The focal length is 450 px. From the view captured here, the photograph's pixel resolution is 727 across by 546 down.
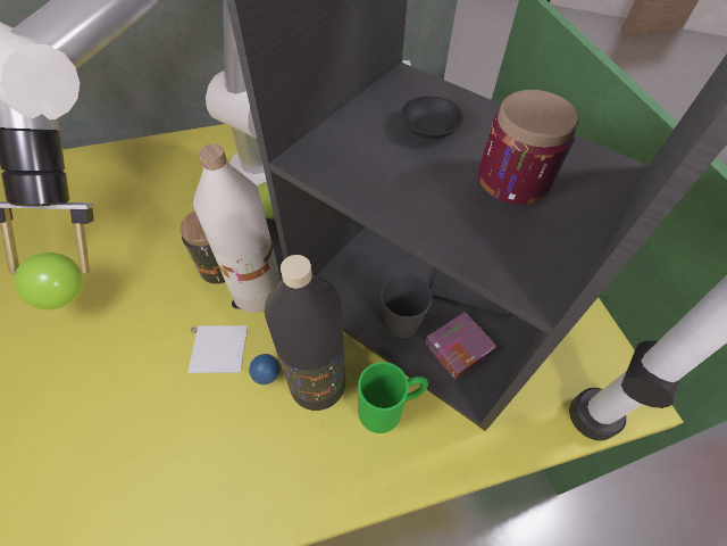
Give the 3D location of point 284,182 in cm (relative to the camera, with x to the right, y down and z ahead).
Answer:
(-10.2, -11.7, 58.0)

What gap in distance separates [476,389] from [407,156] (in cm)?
36.9

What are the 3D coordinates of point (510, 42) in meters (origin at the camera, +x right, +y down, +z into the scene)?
(0.361, -0.565, 1.098)

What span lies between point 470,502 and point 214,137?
4.129 ft

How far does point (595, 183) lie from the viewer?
52.1 centimetres

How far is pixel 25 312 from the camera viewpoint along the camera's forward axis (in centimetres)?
76.5

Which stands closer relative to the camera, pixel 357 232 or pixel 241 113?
pixel 241 113

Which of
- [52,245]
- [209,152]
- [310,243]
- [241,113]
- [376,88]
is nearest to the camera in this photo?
[209,152]

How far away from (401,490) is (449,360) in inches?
7.72

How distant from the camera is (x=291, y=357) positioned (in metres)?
0.524

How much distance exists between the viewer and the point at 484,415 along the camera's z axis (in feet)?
2.169

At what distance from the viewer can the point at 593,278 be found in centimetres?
34.2

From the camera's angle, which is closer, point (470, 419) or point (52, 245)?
point (470, 419)

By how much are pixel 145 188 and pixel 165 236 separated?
0.148m

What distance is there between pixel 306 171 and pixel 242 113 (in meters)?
0.326

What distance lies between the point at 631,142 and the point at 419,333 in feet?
1.713

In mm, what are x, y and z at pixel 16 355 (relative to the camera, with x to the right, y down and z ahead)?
(-559, 133, 720)

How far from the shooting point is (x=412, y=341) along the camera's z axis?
2.390 feet

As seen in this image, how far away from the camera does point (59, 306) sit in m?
0.635

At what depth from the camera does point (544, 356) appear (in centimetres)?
44.7

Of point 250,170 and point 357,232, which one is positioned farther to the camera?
point 250,170

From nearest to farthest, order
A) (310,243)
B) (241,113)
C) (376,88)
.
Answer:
(376,88)
(310,243)
(241,113)

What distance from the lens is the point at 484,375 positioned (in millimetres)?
697
